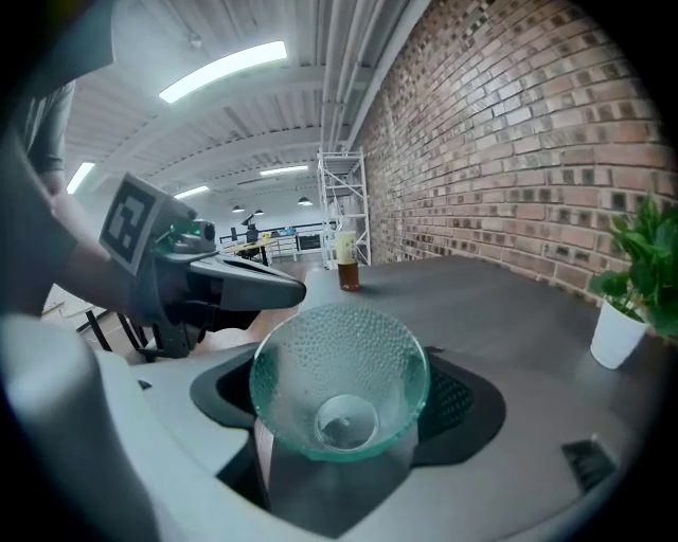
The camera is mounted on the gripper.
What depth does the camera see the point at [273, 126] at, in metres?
About 2.300 m.
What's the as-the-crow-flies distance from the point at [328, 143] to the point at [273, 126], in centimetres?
They're about 111.3 cm apart.
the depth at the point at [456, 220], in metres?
Depth: 0.725 m.
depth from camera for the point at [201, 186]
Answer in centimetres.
I'd estimate 315.6 cm.
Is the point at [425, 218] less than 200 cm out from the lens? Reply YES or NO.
YES
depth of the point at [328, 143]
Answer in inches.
Estimated at 104.3 in.
